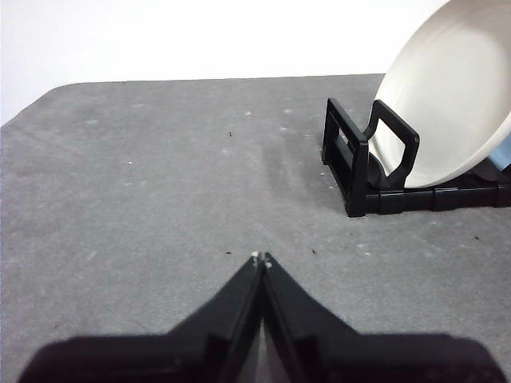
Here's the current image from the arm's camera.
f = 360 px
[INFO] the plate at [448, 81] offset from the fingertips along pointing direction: 0.27 metres
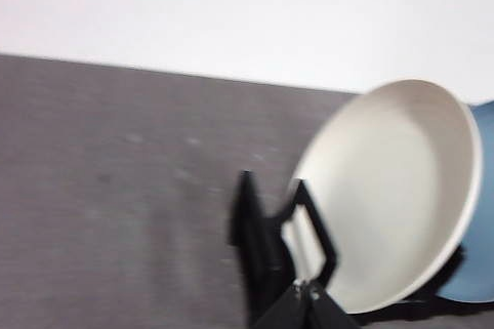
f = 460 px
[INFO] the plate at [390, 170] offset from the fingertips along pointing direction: 0.28 metres
